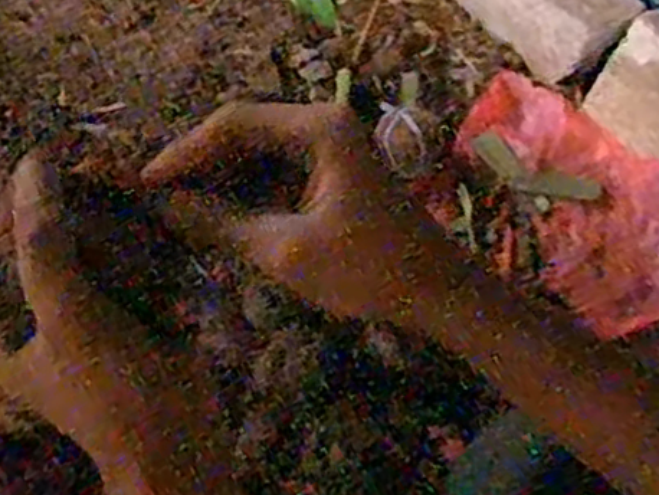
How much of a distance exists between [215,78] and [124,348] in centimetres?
45.4

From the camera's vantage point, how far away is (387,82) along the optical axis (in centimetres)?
112.0

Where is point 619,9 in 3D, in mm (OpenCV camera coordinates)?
(322, -266, 980)

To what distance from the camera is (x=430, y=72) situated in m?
1.115

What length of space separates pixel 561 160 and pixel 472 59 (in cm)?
18.0

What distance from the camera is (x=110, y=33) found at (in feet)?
4.006

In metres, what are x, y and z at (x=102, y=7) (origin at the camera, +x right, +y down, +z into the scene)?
(-0.333, -0.351, 1.249)

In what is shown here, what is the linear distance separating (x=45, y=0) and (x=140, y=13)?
0.515ft

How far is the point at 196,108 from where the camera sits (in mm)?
1125

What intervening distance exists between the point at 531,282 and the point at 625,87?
0.250m

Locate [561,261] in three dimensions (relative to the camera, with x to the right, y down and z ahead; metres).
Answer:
(0.244, 0.012, 0.961)

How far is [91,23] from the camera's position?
48.48 inches

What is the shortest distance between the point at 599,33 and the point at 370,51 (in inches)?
11.64

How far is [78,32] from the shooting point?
48.15 inches

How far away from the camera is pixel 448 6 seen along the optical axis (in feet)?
3.794

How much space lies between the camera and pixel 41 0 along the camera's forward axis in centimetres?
127.0

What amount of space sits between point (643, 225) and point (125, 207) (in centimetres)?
55.7

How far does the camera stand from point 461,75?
1109mm
